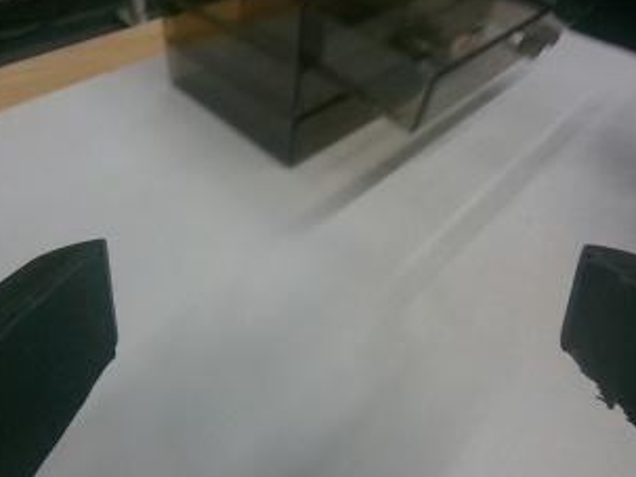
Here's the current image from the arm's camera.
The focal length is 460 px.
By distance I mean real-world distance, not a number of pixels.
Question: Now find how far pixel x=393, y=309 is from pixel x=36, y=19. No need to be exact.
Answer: Approx. 209 cm

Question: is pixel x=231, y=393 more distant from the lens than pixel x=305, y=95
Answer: No

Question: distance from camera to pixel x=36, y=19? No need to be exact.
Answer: Approx. 173 cm

